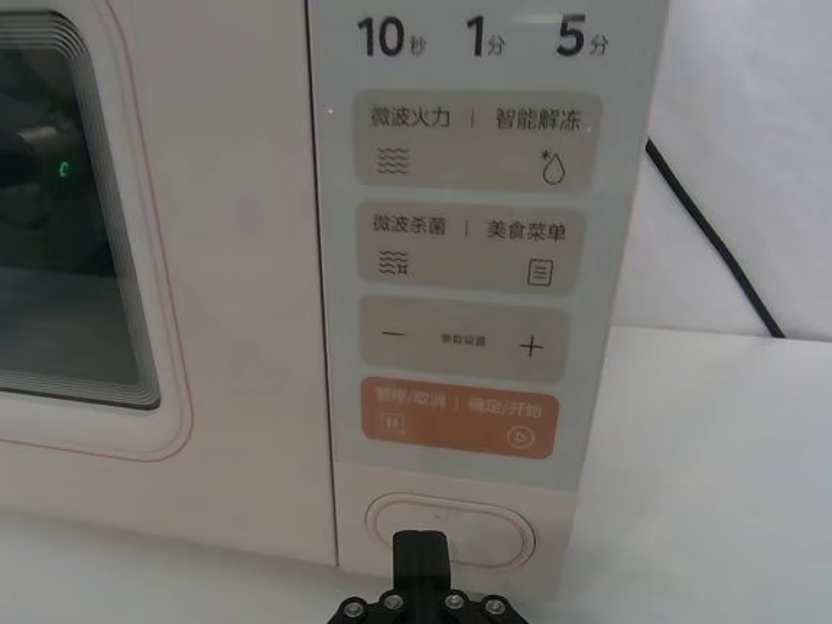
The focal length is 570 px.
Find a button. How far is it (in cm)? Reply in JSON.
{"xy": [486, 523], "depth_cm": 18.8}
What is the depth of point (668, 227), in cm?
41.3
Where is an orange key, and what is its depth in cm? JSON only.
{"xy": [458, 418], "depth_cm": 17.1}
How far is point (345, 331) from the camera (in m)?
0.166
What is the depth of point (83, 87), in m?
0.153
